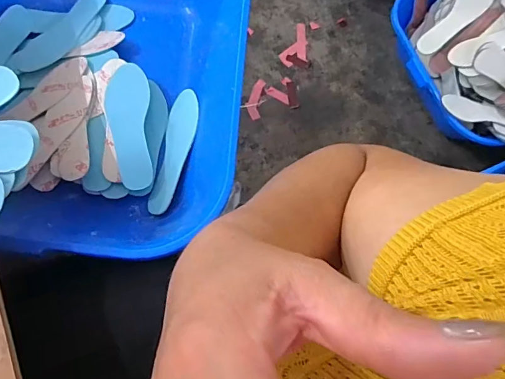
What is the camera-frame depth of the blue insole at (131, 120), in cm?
68.5
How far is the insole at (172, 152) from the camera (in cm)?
68.4
